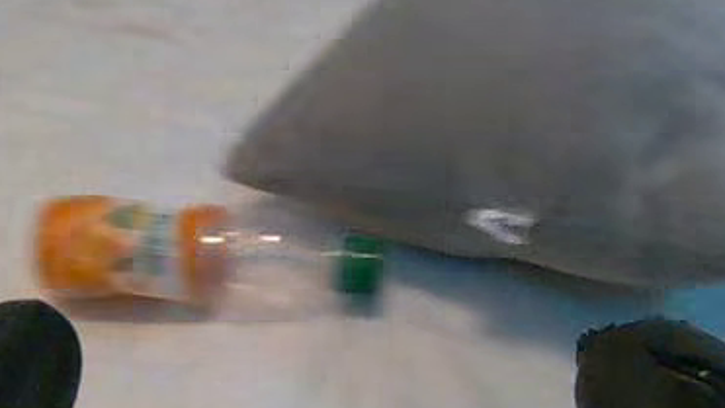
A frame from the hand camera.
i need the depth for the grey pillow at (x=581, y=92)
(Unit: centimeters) ~30.9 cm
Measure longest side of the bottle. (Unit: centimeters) ~17.7 cm
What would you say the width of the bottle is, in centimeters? ~5.4 cm
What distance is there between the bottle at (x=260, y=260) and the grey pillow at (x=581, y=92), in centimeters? ~17.8 cm
